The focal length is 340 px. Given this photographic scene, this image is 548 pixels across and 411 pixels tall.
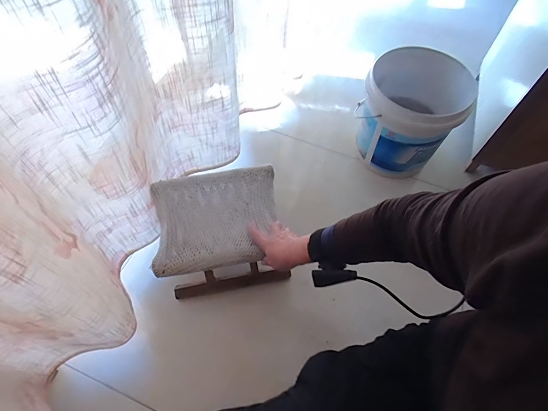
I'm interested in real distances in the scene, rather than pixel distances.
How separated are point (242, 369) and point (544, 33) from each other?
4.478 feet

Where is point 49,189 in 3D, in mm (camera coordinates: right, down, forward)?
(-336, -24, 516)

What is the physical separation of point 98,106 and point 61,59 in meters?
0.08

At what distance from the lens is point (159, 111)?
711 mm

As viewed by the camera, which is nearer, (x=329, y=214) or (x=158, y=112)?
(x=158, y=112)

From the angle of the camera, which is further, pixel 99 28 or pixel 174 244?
pixel 174 244

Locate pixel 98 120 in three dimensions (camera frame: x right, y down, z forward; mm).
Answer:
(-255, -124, 499)

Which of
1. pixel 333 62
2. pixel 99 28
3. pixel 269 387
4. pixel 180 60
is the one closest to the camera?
pixel 99 28

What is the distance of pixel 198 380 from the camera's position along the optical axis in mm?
726

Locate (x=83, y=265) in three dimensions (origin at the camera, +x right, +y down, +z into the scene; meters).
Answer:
(-0.296, 0.094, 0.533)

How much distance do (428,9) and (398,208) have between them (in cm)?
149.6

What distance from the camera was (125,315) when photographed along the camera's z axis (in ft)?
2.18

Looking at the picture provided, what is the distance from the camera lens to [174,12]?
1.908ft

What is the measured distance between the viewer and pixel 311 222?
1058 mm

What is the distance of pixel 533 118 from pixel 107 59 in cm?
92.3

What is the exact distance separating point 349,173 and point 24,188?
82.5cm

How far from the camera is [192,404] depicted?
2.292ft

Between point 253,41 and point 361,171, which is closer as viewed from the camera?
point 253,41

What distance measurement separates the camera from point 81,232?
61.3cm

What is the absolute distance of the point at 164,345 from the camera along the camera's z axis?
0.75 m

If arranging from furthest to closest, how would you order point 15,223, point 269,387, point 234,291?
1. point 234,291
2. point 269,387
3. point 15,223

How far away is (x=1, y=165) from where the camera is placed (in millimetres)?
422

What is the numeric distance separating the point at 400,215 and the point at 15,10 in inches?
19.14
